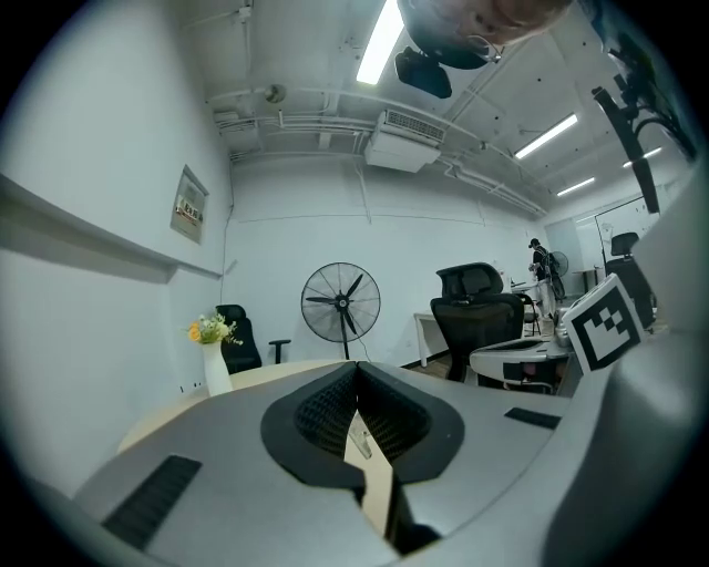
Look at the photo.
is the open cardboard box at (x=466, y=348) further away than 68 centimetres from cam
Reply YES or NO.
open cardboard box not visible
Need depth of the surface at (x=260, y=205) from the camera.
around 192 centimetres
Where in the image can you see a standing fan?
(x=341, y=302)
